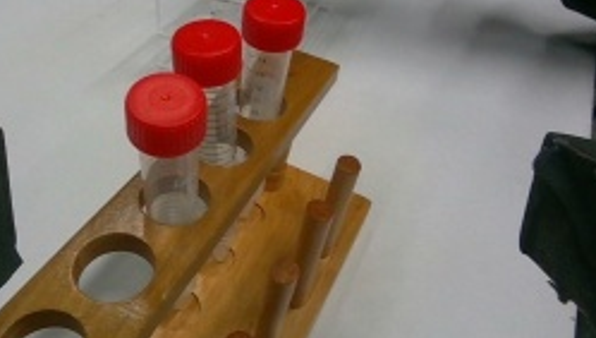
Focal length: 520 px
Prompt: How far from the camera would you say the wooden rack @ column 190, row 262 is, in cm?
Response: 14.8

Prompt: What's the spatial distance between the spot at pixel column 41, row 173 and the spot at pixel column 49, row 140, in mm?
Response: 27

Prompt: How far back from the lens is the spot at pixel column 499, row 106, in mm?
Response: 382

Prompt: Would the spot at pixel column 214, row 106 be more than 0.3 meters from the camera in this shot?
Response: no

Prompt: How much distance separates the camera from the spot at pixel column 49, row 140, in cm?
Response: 28.8

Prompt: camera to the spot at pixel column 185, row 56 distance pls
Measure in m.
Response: 0.142

